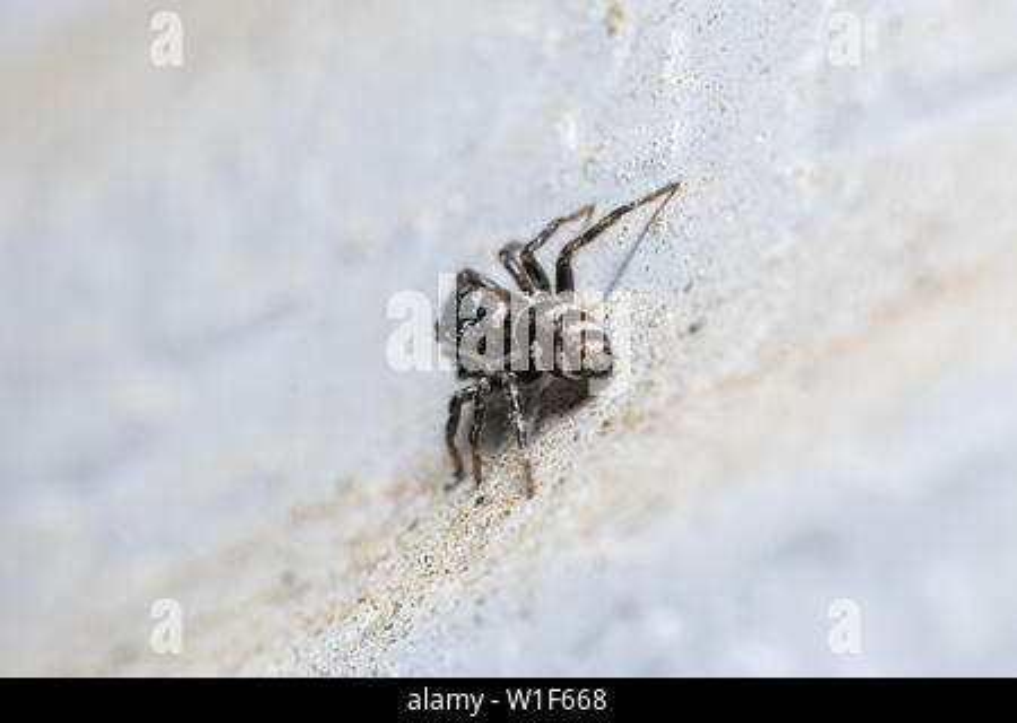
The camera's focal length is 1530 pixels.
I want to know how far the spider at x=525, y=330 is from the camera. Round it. Roughly 4 cm
